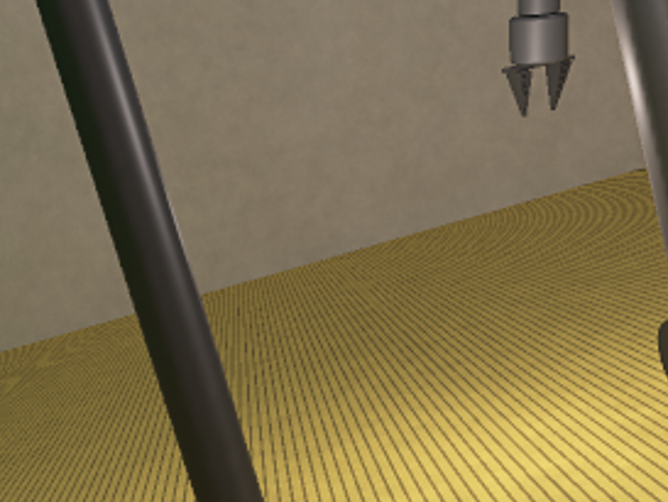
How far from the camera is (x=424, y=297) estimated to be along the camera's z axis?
282.0 cm

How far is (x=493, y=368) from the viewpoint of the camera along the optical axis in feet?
6.25

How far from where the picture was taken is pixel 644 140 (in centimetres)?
124.2

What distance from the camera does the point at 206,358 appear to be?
28.97 inches

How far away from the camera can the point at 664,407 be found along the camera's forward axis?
146.8 centimetres

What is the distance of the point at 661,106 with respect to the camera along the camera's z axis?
121.5 cm
